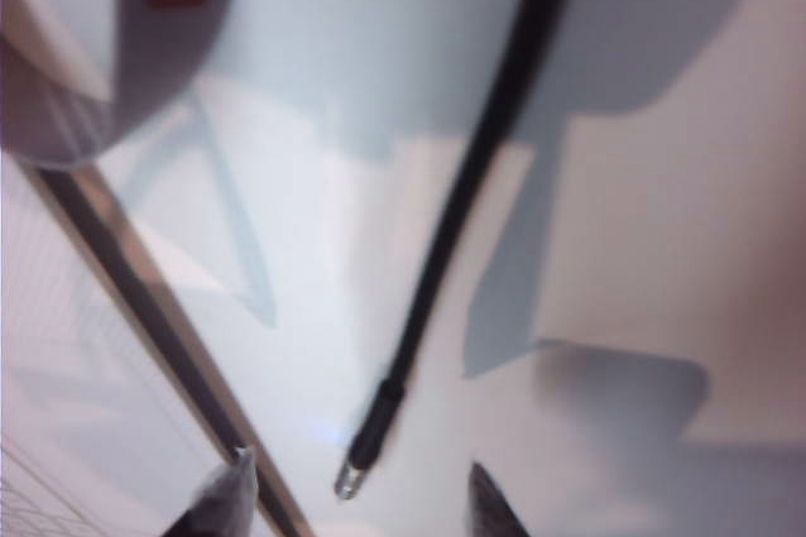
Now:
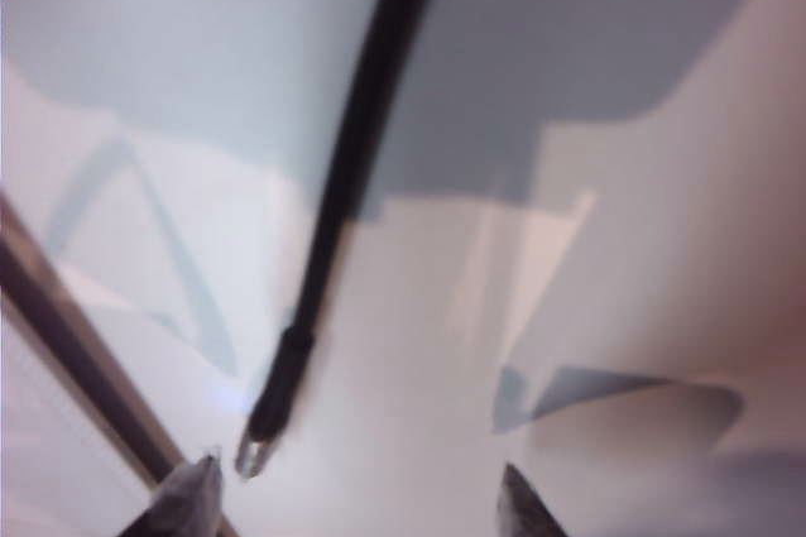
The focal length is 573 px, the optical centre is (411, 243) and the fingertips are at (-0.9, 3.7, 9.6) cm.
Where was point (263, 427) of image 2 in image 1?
[359, 459]
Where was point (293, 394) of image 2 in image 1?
[385, 434]
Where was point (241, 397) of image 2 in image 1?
[340, 431]
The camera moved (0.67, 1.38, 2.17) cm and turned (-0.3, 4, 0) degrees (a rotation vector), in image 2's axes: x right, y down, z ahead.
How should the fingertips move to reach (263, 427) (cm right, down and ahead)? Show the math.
Match in image 1: (359, 459)
Lens distortion: small
Without the rotation = (359, 459) rotated by (0.3, -4, 0) degrees = (318, 457)
Parallax in x = 318 - 263 = 55 px
Pixels from centre = 318 - 411 = -93 px
Depth = (focal length · move right - pixels from centre · move ahead) / parallax = (573 · 0.67 - (-93) · 2.17) / 55 = (383.91 - (-201.81)) / 55 = 585.72 / 55 = 10.6 cm
Right of the camera = (x - centre x) · depth / focal length = (263 - 411) · 10.6 / 573 = -2.7 cm
Down from the camera = (y - centre y) · depth / focal length = (427 - 243) · 10.6 / 573 = 3.4 cm
Offset = (right, down, depth) - fingertips = (-2.7, 3.4, 10.6) - (-0.9, 3.7, 9.6) = (-1.8, -0.3, 1.0) cm
Would the fingertips close on that exact spot? maybe
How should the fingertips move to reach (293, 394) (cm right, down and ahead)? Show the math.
Match in image 1: (385, 434)
Lens distortion: small
Without the rotation = (385, 434) rotated by (0.3, -4, 0) degrees = (345, 432)
Parallax in x = 345 - 293 = 52 px
Pixels from centre = 345 - 411 = -66 px
Depth = (focal length · move right - pixels from centre · move ahead) / parallax = (573 · 0.67 - (-66) · 2.17) / 52 = (383.91 - (-143.22)) / 52 = 527.13 / 52 = 10.1 cm
Right of the camera = (x - centre x) · depth / focal length = (293 - 411) · 10.1 / 573 = -2.1 cm
Down from the camera = (y - centre y) · depth / focal length = (394 - 243) · 10.1 / 573 = 2.7 cm
Offset = (right, down, depth) - fingertips = (-2.1, 2.7, 10.1) - (-0.9, 3.7, 9.6) = (-1.2, -1.0, 0.5) cm
Would the fingertips close on that exact spot? maybe
